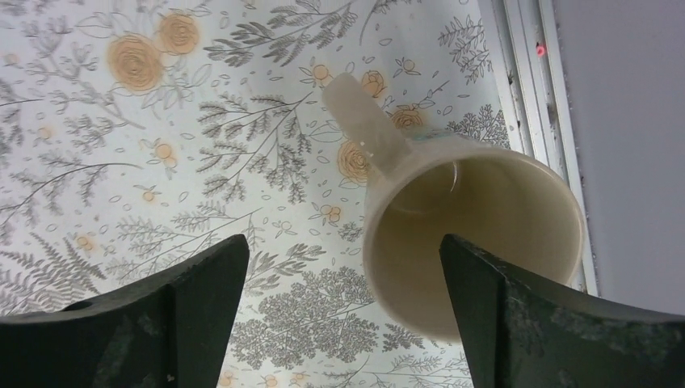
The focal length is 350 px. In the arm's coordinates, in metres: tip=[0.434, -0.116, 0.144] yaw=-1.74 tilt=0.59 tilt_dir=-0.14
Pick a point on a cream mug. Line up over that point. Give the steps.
Cream mug: pixel (450, 185)
Spot straight below the gripper: (348, 173)
Gap right in the image: about 0.078 m
Gap up in the image: about -0.008 m
Image right, in the arm's axes = (cos(yaw), sin(yaw)) = (cos(-1.74), sin(-1.74)) = (-0.168, -0.986)
Image up, in the arm's axes = (-sin(yaw), cos(yaw)) = (0.986, -0.168)
Move = gap right * image right + gap up * image up = 0.078 * (-0.168, -0.986) + (-0.008) * (0.986, -0.168) = (-0.021, -0.076) m
Target = tip + move = (0.434, -0.116) + (-0.021, -0.076) = (0.413, -0.192) m
Distance to move = sqrt((-0.021)^2 + (-0.076)^2) = 0.079 m
Already lined up (within 0.02 m)? 0.079 >= 0.02, so no
